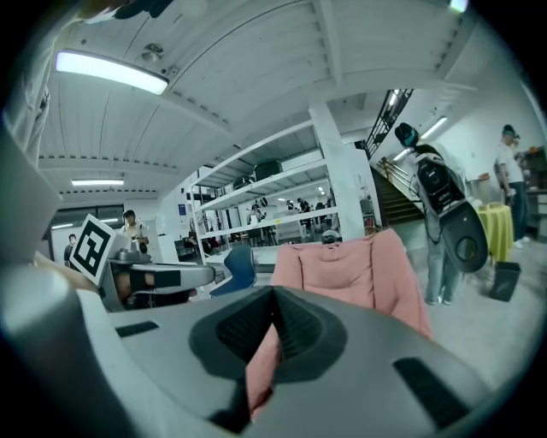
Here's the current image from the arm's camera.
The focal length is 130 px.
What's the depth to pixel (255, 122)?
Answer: 74.3 inches
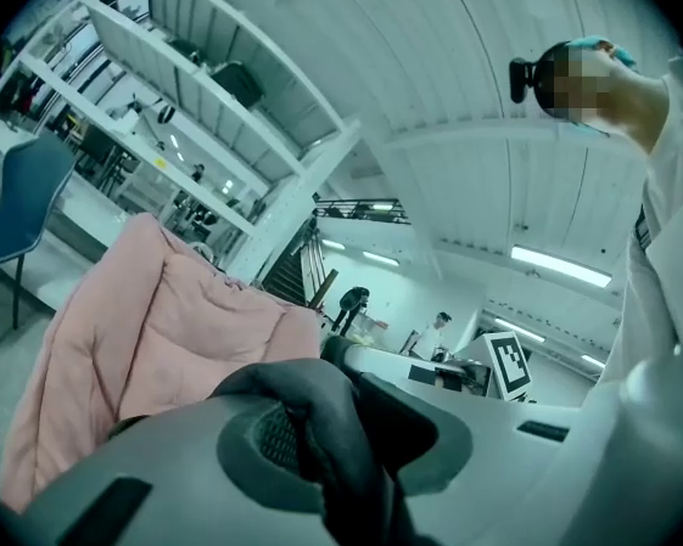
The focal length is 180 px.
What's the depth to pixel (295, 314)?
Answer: 24.6 inches
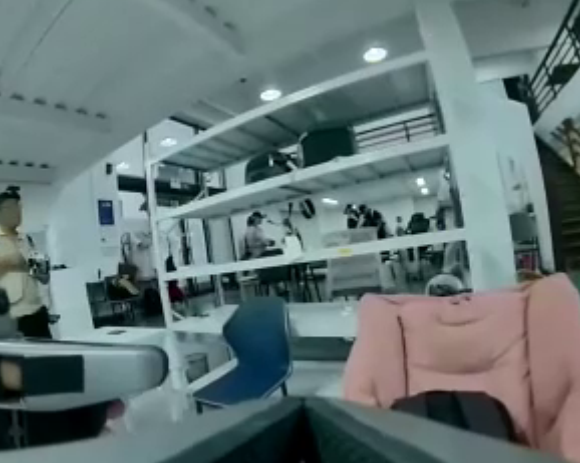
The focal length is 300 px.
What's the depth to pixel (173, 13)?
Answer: 67.2 inches
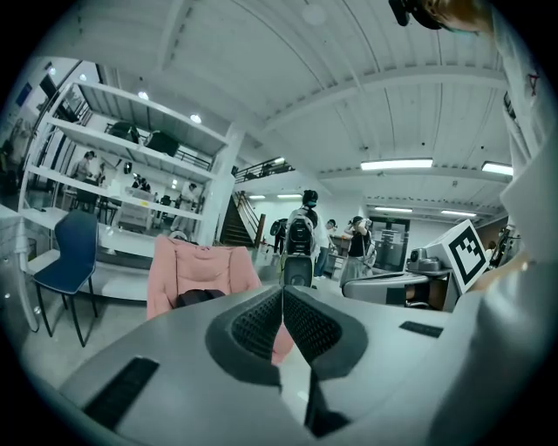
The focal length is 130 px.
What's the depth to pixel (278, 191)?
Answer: 209.3 inches
